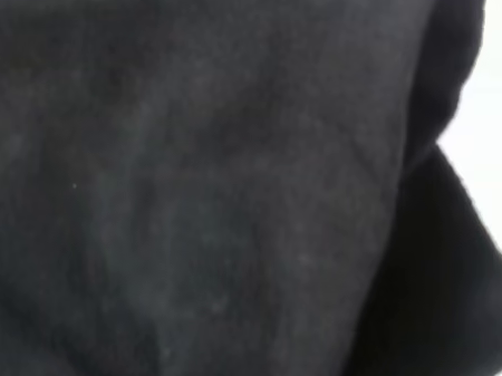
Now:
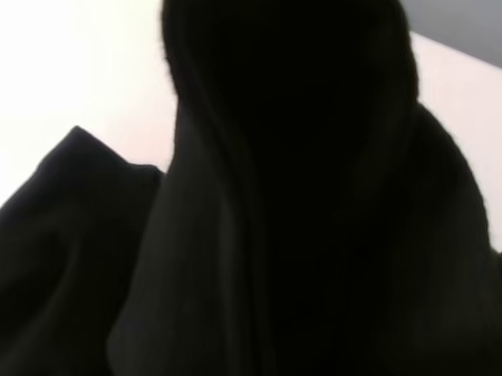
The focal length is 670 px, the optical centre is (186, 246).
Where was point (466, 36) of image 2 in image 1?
out of view
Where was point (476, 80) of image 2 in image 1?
out of view
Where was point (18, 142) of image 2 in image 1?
out of view
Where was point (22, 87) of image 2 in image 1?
out of view
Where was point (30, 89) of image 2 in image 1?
out of view
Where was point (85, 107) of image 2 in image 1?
out of view
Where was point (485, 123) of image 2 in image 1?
out of view
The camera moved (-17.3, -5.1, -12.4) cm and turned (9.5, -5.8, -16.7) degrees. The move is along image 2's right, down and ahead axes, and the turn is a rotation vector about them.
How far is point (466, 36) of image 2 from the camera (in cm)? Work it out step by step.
In image 1: out of view, so can't triangulate
Depth ≈ 47.2 cm
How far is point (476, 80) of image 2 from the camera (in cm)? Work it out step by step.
In image 1: out of view, so can't triangulate
Depth ≈ 37.4 cm
